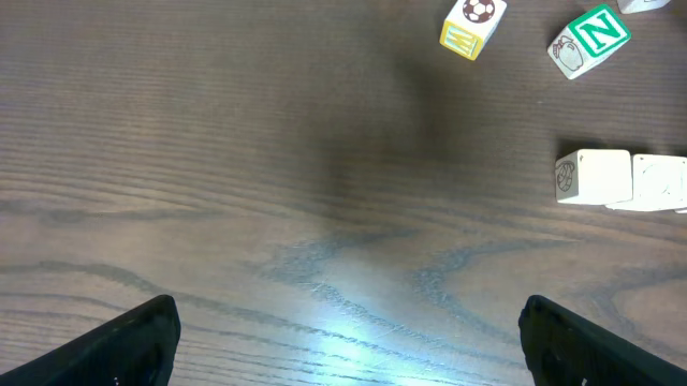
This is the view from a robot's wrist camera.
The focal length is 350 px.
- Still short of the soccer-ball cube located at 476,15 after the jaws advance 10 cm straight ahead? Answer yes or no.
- Yes.
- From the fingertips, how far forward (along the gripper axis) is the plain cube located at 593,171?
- It's 0.122 m.
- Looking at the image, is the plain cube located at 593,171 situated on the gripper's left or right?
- Right.
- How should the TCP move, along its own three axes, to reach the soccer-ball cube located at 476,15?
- Move the gripper 0.087 m to the right, 0.077 m up and 0.188 m forward.
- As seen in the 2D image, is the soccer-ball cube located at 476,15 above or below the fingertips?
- In the 2D image, the soccer-ball cube located at 476,15 is above the fingertips.
